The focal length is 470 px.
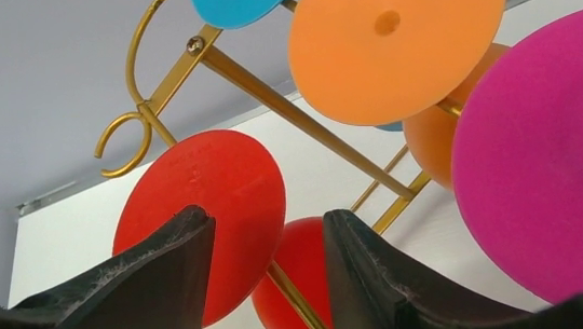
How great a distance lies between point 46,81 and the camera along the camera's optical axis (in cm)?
56.1

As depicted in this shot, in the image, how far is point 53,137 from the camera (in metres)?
0.692

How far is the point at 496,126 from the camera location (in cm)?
12.0

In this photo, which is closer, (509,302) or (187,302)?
(187,302)

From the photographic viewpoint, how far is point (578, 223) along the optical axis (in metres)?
0.105

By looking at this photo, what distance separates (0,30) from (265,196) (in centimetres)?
46.0

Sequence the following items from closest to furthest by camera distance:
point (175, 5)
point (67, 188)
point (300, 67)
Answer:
point (300, 67), point (175, 5), point (67, 188)

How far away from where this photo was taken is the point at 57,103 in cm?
60.7

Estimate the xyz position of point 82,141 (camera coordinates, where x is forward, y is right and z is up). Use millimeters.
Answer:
(712, -326, 35)

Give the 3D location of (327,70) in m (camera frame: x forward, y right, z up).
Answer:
(0.157, 0.012, 0.032)

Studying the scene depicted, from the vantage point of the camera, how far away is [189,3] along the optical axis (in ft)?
1.532

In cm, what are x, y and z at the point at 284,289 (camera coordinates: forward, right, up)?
(14.8, -0.2, -4.0)

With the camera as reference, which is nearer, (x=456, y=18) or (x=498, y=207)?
(x=498, y=207)

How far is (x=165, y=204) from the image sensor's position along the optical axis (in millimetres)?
174

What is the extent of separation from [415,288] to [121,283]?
0.169ft

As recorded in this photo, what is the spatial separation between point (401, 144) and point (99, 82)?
37.5 centimetres

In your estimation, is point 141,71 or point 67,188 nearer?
point 141,71

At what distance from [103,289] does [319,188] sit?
47.3 cm

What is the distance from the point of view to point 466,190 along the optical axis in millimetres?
119

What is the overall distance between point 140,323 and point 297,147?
50.6 cm

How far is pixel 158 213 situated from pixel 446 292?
0.398 feet

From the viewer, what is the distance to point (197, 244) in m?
0.124

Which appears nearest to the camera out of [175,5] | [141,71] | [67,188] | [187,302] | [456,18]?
[187,302]
